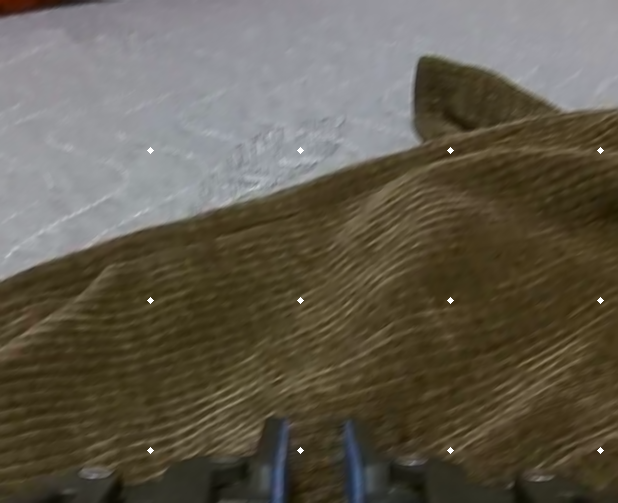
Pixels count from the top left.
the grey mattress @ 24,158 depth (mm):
403
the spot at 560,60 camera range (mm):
558
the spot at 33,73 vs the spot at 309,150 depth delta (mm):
108
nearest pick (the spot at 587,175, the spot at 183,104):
spot at 587,175
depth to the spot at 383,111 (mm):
451
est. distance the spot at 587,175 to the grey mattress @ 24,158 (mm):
383
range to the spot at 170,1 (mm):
650
